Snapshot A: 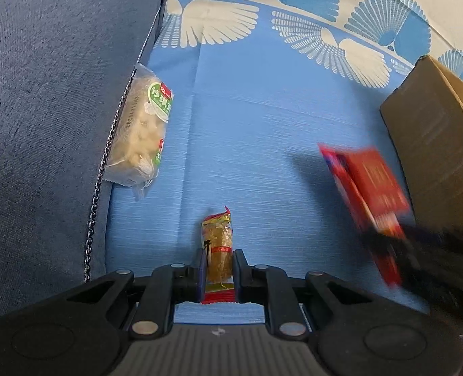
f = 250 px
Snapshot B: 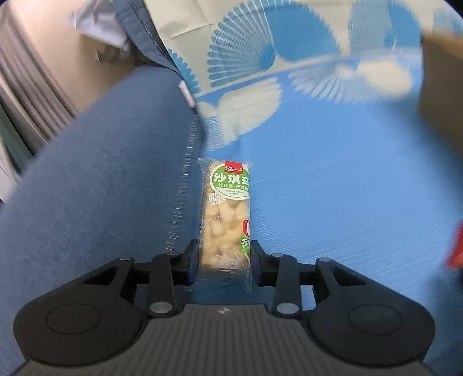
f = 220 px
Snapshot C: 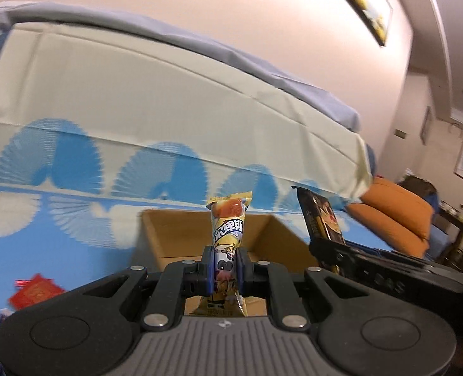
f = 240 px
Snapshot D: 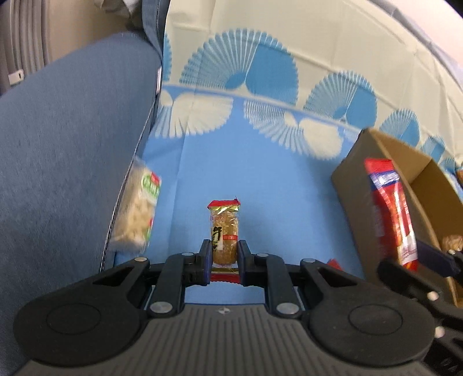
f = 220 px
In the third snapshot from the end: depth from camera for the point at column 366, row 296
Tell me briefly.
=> Estimated at 5.8 centimetres.
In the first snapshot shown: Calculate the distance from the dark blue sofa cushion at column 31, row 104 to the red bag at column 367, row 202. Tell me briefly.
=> approx 23.6 centimetres
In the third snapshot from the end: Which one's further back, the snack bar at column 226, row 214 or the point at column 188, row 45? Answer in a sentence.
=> The point at column 188, row 45 is deeper.
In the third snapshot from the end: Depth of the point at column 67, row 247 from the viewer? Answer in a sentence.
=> It's roughly 10.1 centimetres from the lens.
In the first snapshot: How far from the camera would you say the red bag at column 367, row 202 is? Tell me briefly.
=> Maybe 19.0 centimetres.
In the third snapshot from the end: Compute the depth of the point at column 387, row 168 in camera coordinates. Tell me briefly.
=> 19.1 centimetres from the camera.
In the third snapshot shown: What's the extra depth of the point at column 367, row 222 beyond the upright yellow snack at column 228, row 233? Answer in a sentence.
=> The point at column 367, row 222 is farther by 96.5 centimetres.
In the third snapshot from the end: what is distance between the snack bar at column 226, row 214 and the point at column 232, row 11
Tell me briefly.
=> Close to 39.7 centimetres.
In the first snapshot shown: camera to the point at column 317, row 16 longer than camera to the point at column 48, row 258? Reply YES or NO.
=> YES.
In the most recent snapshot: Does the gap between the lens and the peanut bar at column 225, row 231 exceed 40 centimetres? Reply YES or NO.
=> NO.
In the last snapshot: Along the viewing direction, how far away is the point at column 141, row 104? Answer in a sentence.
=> That's 29.2 centimetres.
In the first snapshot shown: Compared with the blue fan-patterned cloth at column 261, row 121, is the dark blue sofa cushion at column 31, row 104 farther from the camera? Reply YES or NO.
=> NO.
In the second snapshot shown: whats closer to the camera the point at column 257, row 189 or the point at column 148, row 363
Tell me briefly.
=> Going with the point at column 148, row 363.
